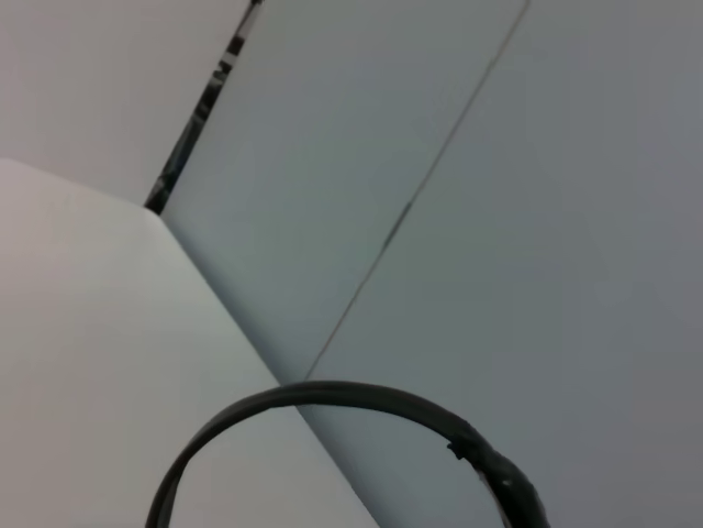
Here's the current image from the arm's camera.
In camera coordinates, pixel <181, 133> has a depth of 0.83 m.
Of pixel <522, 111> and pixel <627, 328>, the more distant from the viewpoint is pixel <522, 111>.
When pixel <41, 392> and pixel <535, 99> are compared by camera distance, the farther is pixel <535, 99>.
